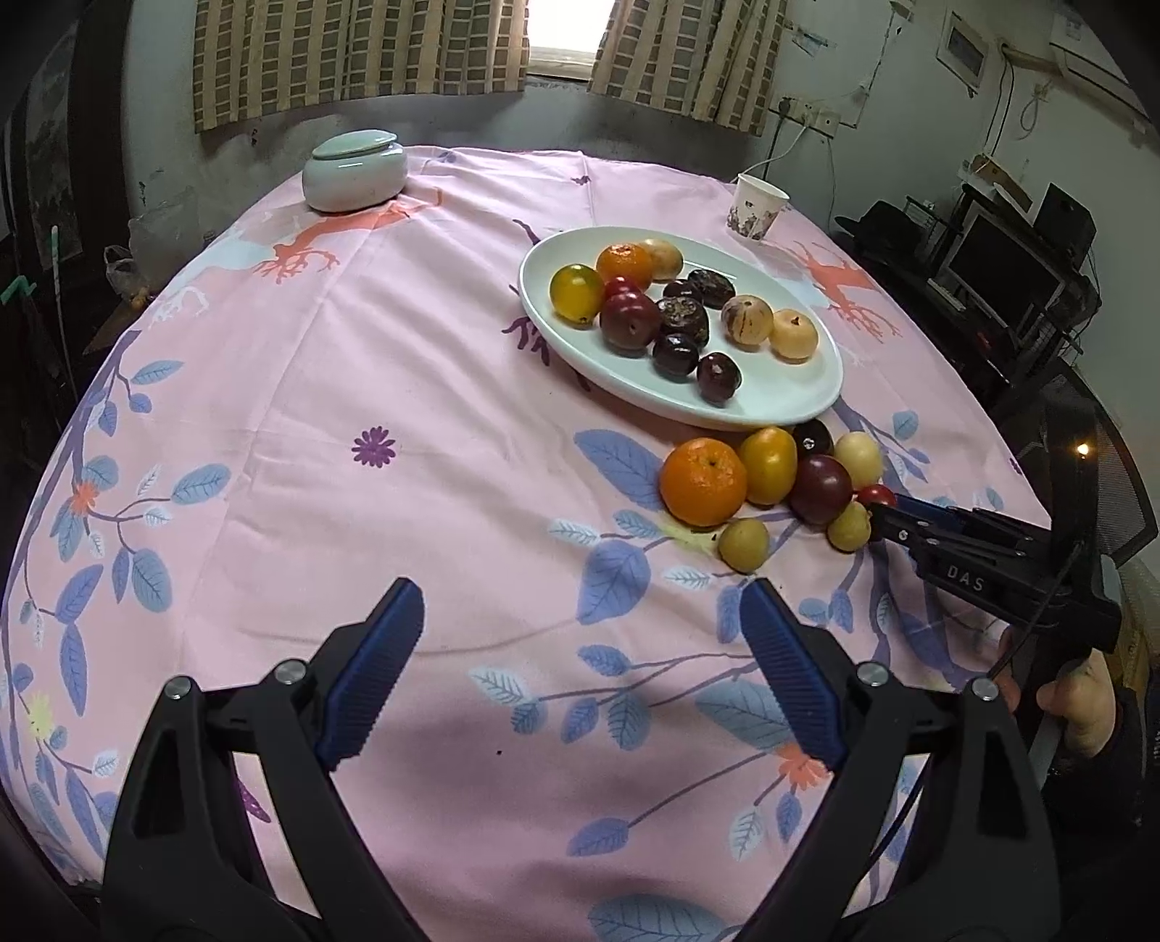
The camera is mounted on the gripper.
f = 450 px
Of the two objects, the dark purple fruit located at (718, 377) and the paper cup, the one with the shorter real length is the dark purple fruit.
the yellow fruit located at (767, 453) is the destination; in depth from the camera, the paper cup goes closer
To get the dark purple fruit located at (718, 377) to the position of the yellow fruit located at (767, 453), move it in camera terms 0.6 inches to the right, 1.8 inches down and 1.6 inches back.
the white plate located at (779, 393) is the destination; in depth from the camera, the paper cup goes closer
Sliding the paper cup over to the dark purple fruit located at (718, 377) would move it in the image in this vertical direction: down.
